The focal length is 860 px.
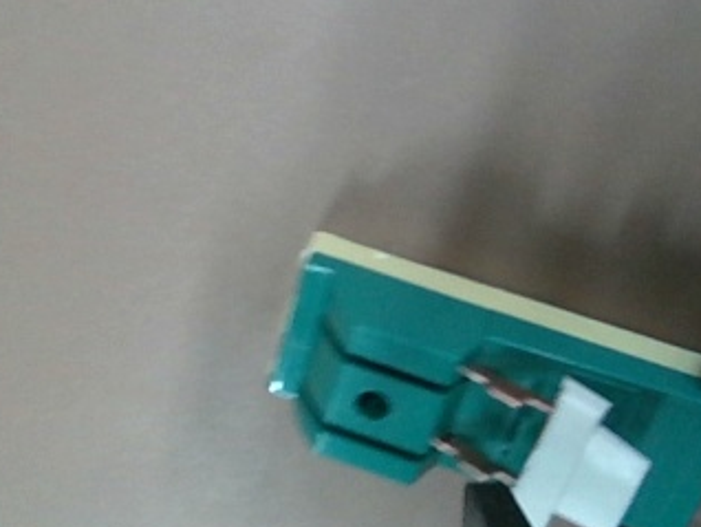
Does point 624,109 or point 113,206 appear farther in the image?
point 113,206

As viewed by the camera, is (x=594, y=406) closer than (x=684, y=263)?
Yes

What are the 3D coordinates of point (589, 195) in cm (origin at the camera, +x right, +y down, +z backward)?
(6.3, -1.9, -23.5)

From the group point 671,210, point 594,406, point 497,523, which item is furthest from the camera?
point 671,210

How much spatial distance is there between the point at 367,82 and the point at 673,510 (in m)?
0.14

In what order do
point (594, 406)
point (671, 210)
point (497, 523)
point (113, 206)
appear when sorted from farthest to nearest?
point (113, 206), point (671, 210), point (594, 406), point (497, 523)

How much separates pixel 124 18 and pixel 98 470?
0.508ft

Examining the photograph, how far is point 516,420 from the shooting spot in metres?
0.23

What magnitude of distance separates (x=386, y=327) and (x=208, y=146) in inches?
3.03

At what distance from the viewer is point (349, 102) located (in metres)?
0.23

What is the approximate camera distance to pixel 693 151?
22.7cm

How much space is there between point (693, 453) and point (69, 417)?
0.19 m

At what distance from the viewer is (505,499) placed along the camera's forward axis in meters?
0.14

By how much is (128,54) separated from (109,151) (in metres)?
0.03

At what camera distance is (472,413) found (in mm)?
229

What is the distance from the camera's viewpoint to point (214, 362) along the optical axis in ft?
0.89

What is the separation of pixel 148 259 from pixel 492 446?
0.11 meters

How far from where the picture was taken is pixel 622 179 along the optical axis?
0.761 feet

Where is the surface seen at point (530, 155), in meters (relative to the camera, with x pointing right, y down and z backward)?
(0.047, -0.029, -0.233)

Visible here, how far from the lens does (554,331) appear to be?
0.763ft

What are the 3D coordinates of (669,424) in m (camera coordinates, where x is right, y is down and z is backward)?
(0.079, 0.040, -0.225)

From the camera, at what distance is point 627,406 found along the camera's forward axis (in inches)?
8.83
